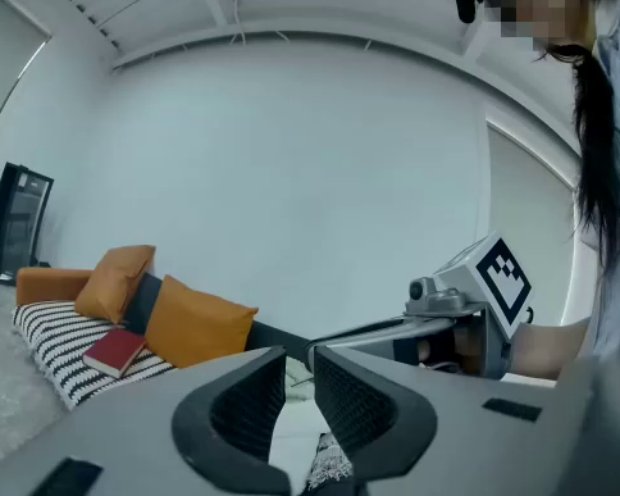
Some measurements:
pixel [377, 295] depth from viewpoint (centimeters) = 90.4
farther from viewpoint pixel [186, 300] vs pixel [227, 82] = pixel [227, 82]
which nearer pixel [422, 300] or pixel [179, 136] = pixel [422, 300]
